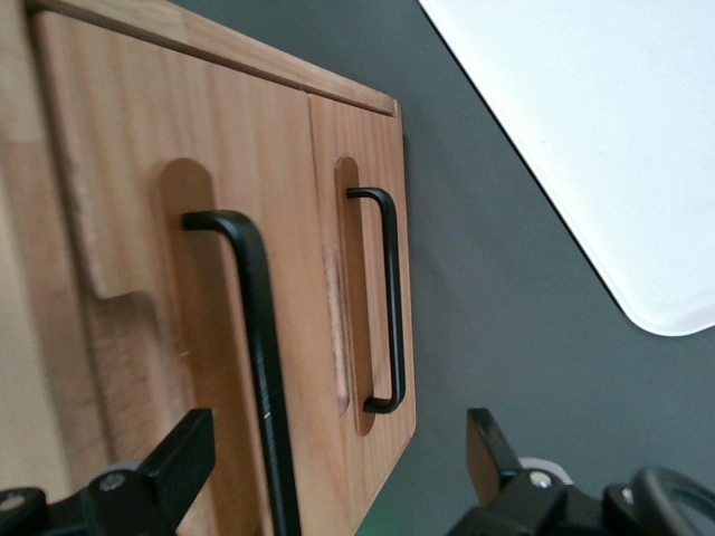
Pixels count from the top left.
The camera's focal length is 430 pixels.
**I'm wondering how far the surface at column 146, row 274 is from the surface at column 158, row 26. Tell me briefly.**
About 95mm, straight-line.

**Estimate the camera's range to the surface at column 200, row 136. Answer in a sentence.**
That's 180mm.

**How far off is the thin black handle at column 255, row 324 from whoever took this picture? Answer in a sentence.**
That's 159mm.

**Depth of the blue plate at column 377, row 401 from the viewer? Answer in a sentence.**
This image doesn't seem to have a blue plate in it.

